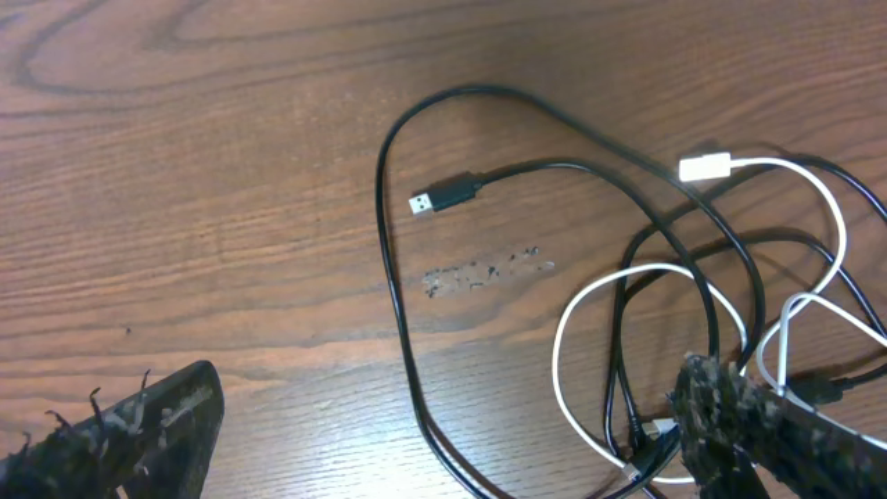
- How deep is the black USB plug at pixel (453, 191) relative to the fingertips, in the gripper's pointing direction?
A: 0.199 m
B: 0.415 m
C: 0.046 m
D: 0.095 m
- A: 0.199 m
- lateral delta fingertips to the black USB plug at pixel (453, 191)
(Unit: m)
- 0.008 m to the right
